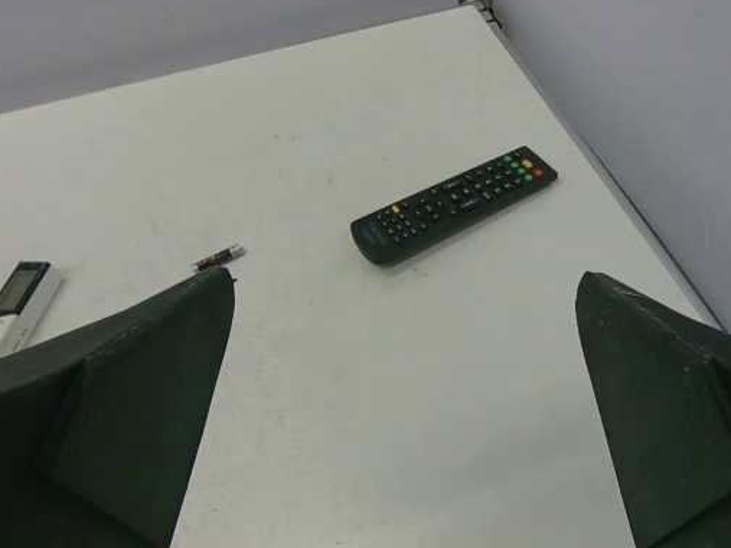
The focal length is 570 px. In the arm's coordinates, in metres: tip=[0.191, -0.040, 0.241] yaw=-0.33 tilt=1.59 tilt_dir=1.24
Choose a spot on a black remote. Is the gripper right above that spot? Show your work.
Black remote: at (454, 202)
Spot straight below the gripper: (450, 519)
Offset right in the image ≈ 0.014 m
Offset up in the image ≈ 0.235 m
Image right, in the arm's axes = (cos(yaw), sin(yaw)) = (cos(-0.33), sin(-0.33)) = (0.946, -0.324)
Image up, in the arm's axes = (-sin(yaw), cos(yaw)) = (0.324, 0.946)
Move = offset right × image right + offset up × image up = 0.014 × (0.946, -0.324) + 0.235 × (0.324, 0.946) = (0.089, 0.218) m
New position = tip + move = (0.191, -0.040) + (0.089, 0.218) = (0.280, 0.178) m
Distance to move = √(0.089² + 0.218²) = 0.235 m
Lined up (within 0.02 m)? 0.235 ≥ 0.02, so no
